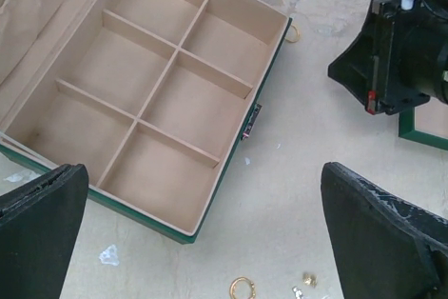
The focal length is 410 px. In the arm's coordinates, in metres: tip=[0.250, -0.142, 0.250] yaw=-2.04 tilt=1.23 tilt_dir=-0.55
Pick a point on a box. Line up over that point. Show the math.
Box: pixel (85, 51)
Spot straight below the gripper: (161, 223)
Offset right in the picture ≈ -0.079 m
Offset up in the picture ≈ 0.160 m
Picture right, in the arm's axes = (cos(yaw), sin(yaw)) = (cos(-2.04), sin(-2.04)) = (-0.452, -0.892)
Picture up, in the arm's axes = (-sin(yaw), cos(yaw)) = (0.892, -0.452)
Move = offset right · picture right + offset up · picture up = -0.079 · (-0.452, -0.892) + 0.160 · (0.892, -0.452) = (0.178, -0.002) m
New position = tip + move = (0.250, -0.142) + (0.178, -0.002) = (0.428, -0.144) m
Length of the move = √(0.178² + (-0.002)²) = 0.178 m
Lined up already (within 0.02 m)? 0.178 ≥ 0.02, so no
